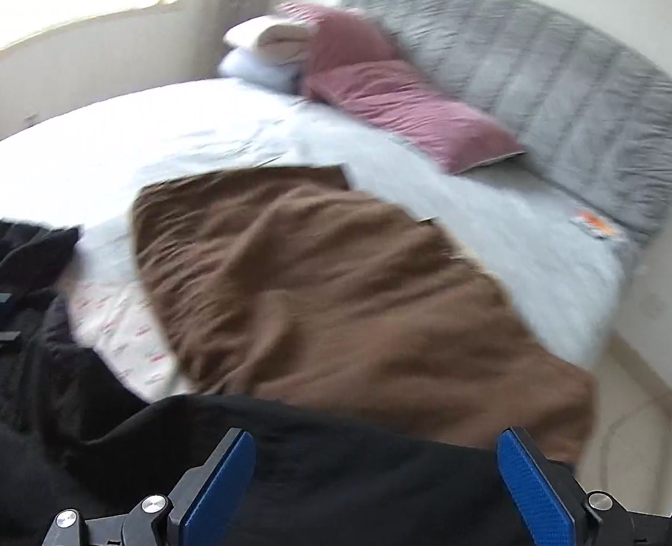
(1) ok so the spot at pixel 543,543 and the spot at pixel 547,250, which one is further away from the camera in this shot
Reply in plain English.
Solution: In terms of distance to the camera, between the spot at pixel 543,543 and the spot at pixel 547,250 the larger belongs to the spot at pixel 547,250.
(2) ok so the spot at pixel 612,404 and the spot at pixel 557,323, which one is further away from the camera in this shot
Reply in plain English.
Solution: In terms of distance to the camera, between the spot at pixel 612,404 and the spot at pixel 557,323 the larger belongs to the spot at pixel 612,404.
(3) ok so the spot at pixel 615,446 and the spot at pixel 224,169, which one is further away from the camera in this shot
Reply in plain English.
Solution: In terms of distance to the camera, between the spot at pixel 615,446 and the spot at pixel 224,169 the larger belongs to the spot at pixel 615,446.
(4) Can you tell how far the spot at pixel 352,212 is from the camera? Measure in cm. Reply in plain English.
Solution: In this image, the depth of the spot at pixel 352,212 is roughly 47.2cm.
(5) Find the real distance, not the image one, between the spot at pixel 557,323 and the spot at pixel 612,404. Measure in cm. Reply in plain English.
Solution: As the crow flies, the spot at pixel 557,323 to the spot at pixel 612,404 is 82.4cm.
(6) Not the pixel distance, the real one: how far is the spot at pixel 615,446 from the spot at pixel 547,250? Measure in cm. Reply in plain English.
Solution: A string stretched from the spot at pixel 615,446 to the spot at pixel 547,250 would measure 74.7cm.
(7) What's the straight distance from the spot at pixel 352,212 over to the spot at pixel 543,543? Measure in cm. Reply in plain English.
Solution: The distance separating the spot at pixel 352,212 and the spot at pixel 543,543 is roughly 44.4cm.
